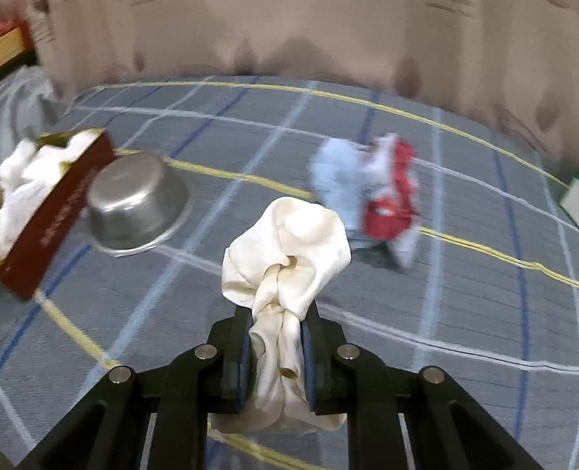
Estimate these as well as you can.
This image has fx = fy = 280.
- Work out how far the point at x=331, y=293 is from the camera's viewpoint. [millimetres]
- approx. 212 mm
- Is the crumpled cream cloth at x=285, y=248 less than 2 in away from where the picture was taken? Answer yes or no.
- no
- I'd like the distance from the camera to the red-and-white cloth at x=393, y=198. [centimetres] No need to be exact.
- approx. 20 cm
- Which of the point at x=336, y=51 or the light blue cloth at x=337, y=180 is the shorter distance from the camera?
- the light blue cloth at x=337, y=180
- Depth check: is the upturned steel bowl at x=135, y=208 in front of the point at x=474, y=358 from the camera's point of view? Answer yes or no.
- no
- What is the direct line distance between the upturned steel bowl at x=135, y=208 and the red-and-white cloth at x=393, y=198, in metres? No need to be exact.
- approx. 0.22 m
